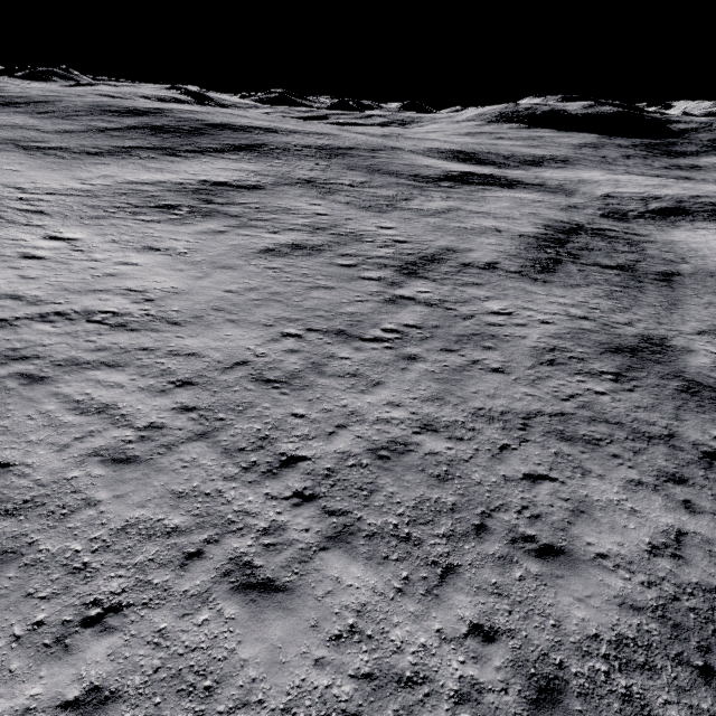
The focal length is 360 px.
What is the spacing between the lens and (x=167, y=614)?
18.7 ft

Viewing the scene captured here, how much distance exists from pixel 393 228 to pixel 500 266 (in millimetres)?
8727

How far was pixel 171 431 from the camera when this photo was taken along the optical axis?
28.9 feet

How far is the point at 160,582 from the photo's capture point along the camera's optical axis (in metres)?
6.05

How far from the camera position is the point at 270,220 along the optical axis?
85.1ft

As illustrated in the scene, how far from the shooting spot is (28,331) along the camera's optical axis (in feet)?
37.0

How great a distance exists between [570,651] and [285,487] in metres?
6.00

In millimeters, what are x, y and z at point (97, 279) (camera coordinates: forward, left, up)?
(15156, 11012, 3339)

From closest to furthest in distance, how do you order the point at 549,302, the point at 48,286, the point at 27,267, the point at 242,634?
the point at 242,634 < the point at 48,286 < the point at 27,267 < the point at 549,302

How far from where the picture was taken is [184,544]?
6.63 metres

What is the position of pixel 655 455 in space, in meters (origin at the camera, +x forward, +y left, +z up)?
(10.36, -8.60, -2.83)

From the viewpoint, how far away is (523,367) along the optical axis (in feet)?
43.9

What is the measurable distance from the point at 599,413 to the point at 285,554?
10.6 meters

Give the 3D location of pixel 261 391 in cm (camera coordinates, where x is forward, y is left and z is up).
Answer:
(1054, 285, -97)

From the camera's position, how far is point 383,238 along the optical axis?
24.6 metres

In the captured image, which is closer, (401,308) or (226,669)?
(226,669)

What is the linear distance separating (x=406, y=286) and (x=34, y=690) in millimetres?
17228

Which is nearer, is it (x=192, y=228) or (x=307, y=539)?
(x=307, y=539)

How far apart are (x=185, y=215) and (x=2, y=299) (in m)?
14.7

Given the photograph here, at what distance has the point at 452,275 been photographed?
20219mm

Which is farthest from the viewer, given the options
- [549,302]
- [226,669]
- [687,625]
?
[549,302]

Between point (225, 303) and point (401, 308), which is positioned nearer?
point (225, 303)

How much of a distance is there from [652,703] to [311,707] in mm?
5492
